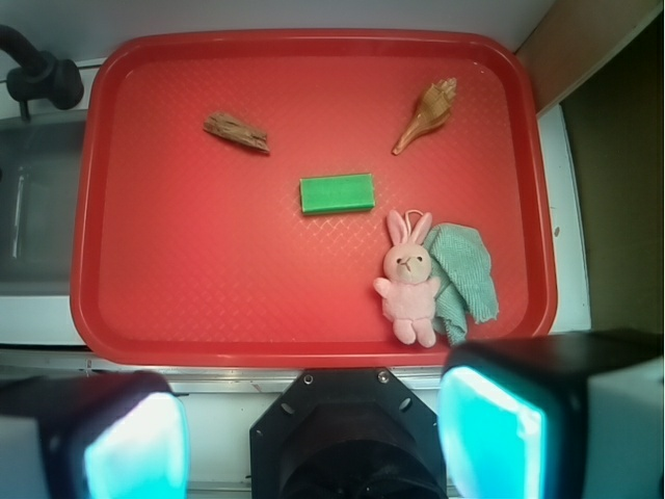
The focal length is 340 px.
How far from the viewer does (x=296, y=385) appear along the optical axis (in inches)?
10.47

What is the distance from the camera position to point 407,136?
30.9cm

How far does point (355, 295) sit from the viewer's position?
29.7 cm

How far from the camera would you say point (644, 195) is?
0.247m

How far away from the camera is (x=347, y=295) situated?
11.67 inches

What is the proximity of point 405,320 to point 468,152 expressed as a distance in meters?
0.170

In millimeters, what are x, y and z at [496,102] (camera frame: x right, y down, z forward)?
(176, -148, 322)

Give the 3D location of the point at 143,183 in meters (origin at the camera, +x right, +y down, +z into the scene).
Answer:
(-0.156, -0.064, 0.305)

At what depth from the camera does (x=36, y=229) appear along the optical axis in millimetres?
300

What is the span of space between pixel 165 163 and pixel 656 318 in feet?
1.400

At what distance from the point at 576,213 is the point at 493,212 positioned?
3.49 inches

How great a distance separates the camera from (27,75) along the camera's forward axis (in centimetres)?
27.9

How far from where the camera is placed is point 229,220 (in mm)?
302

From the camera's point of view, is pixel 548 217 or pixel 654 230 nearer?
pixel 654 230

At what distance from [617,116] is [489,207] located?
0.433ft

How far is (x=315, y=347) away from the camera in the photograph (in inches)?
11.17

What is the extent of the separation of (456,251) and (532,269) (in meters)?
0.081

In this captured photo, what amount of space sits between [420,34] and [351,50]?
67 mm

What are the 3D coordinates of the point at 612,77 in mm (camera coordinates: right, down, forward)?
(258, -154, 266)
